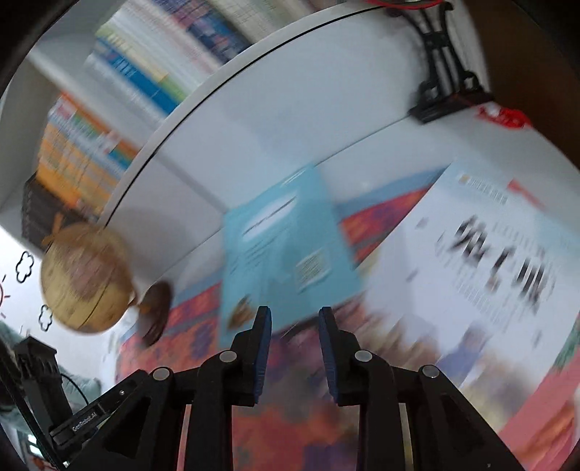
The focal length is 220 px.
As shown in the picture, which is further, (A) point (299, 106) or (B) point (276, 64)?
(A) point (299, 106)

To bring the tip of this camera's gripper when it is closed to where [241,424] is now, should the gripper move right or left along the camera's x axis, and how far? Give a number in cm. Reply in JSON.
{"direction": "left", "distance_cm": 4.8}

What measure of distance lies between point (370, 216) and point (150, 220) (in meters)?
0.352

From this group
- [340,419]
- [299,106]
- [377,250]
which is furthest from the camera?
[299,106]

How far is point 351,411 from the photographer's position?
0.126m

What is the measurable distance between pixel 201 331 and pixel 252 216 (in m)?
0.176

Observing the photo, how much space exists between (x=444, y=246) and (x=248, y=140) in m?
0.263

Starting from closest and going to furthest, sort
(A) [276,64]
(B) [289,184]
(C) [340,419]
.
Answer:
(C) [340,419], (A) [276,64], (B) [289,184]

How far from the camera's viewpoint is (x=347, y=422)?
0.398 feet

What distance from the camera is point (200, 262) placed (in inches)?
14.13

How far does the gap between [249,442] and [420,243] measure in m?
0.226

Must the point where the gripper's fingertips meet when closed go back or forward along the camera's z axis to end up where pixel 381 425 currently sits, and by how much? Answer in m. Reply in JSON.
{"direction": "back", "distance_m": 0.086}

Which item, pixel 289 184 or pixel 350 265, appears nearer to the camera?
pixel 350 265

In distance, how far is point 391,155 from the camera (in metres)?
0.230

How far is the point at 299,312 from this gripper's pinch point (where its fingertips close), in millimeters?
54

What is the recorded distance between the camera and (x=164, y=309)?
0.345 meters

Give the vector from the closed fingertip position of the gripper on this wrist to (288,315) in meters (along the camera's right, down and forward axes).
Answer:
(-0.004, 0.015, 0.059)

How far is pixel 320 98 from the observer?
233 mm

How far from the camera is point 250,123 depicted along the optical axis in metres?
0.251

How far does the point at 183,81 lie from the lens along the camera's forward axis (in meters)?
0.215

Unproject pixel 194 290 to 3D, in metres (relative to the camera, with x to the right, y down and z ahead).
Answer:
(-0.154, 0.054, 0.327)

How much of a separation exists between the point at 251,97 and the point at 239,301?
0.812ft

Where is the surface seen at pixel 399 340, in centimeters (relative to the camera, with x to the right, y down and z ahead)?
(7.1, 5.6, 12.7)

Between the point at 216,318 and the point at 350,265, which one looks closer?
the point at 350,265

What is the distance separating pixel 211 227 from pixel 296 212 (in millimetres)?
191

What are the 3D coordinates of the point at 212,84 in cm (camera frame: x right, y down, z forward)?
(-9.6, -20.8, 19.9)

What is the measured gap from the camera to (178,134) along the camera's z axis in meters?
0.239
